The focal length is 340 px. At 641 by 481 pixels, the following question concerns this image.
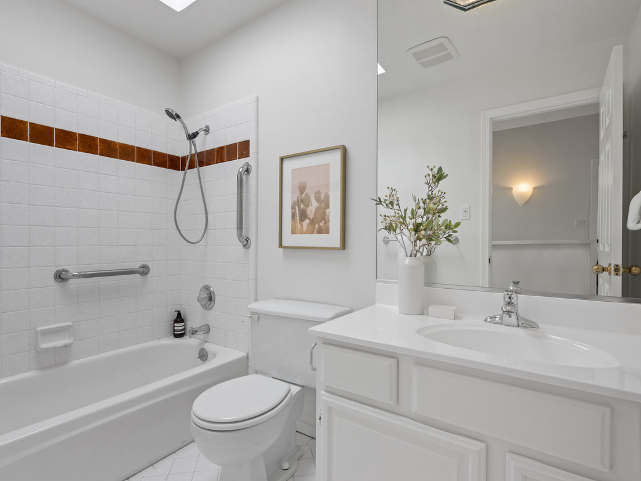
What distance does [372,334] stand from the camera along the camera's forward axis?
1.05 meters

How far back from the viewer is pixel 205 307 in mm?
2268

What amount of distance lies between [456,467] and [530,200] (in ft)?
2.98

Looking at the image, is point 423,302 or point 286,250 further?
point 286,250

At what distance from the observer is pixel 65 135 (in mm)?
1894

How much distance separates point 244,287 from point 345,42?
4.86 ft

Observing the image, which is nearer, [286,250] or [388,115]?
[388,115]

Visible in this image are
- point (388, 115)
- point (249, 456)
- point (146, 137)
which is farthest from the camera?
point (146, 137)

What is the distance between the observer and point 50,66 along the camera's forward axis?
1861 mm

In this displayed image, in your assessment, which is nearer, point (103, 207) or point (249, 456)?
point (249, 456)

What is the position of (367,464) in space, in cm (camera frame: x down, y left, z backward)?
(67, -14, -100)

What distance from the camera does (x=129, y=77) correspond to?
7.30 feet

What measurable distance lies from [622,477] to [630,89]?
1075mm

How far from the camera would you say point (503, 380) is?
81 centimetres

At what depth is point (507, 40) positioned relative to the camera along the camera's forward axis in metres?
1.27

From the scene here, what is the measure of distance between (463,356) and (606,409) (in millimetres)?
274

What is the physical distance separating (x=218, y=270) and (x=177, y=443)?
997mm

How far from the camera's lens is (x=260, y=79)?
6.73 ft

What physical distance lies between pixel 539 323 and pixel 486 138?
0.71 meters

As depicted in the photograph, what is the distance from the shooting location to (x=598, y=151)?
3.65 feet

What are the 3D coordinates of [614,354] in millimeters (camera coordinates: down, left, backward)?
(303, -780, -910)

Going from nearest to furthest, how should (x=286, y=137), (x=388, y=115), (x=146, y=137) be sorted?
(x=388, y=115) → (x=286, y=137) → (x=146, y=137)

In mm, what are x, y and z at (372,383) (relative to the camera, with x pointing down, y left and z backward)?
(423, -153, -992)
